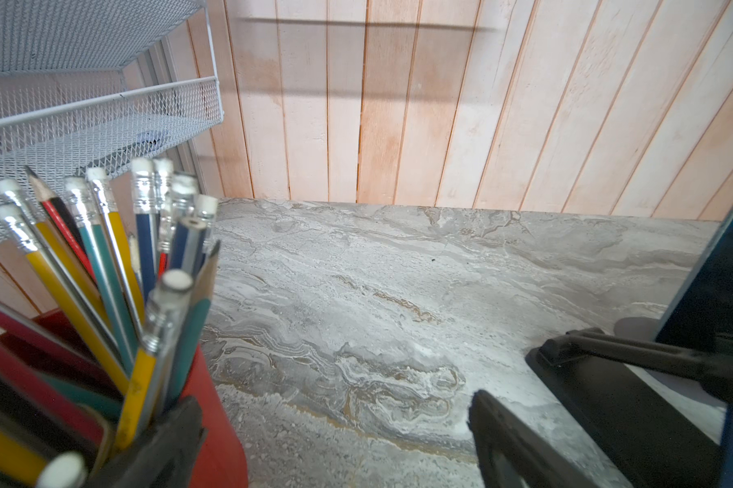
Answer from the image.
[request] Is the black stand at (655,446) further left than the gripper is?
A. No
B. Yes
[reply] A
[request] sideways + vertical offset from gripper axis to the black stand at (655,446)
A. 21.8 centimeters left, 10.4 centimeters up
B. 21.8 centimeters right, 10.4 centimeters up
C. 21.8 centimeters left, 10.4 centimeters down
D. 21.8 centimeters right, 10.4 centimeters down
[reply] D
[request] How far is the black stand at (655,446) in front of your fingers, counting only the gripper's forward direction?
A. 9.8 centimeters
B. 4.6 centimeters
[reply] B
